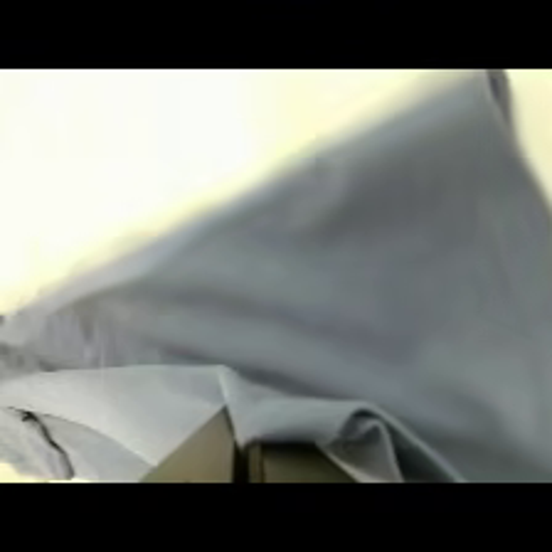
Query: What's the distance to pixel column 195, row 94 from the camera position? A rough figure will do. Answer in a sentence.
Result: Seen from the camera, pixel column 195, row 94 lies at a depth of 11in.
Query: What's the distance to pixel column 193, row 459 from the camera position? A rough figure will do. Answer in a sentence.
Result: Seen from the camera, pixel column 193, row 459 lies at a depth of 6in.
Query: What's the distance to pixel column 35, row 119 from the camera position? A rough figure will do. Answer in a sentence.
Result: Seen from the camera, pixel column 35, row 119 lies at a depth of 16in.
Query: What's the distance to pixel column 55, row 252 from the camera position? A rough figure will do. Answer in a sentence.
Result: Seen from the camera, pixel column 55, row 252 lies at a depth of 18in.
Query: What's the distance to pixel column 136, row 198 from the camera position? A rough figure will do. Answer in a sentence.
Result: Seen from the camera, pixel column 136, row 198 lies at a depth of 13in.
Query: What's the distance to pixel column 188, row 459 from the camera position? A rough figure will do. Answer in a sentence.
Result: Seen from the camera, pixel column 188, row 459 lies at a depth of 6in.
